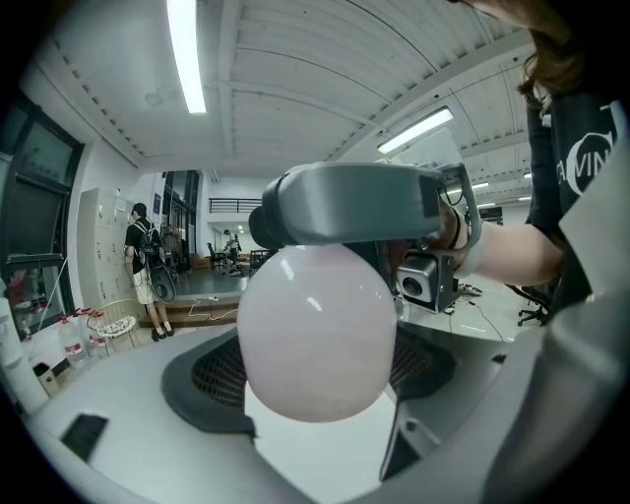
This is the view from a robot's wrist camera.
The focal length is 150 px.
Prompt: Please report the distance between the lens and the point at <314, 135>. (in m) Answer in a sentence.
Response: The distance between the lens and the point at <314, 135> is 2.10 meters.

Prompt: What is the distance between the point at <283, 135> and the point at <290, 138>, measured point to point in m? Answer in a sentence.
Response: Measured in 3D, the distance from the point at <283, 135> to the point at <290, 138> is 0.15 meters.

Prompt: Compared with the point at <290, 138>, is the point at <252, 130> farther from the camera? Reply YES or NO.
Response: NO

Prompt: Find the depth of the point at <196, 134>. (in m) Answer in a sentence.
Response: The camera is separated from the point at <196, 134> by 1.58 meters.

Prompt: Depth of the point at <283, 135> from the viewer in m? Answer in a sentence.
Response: The point at <283, 135> lies at roughly 2.05 meters from the camera.

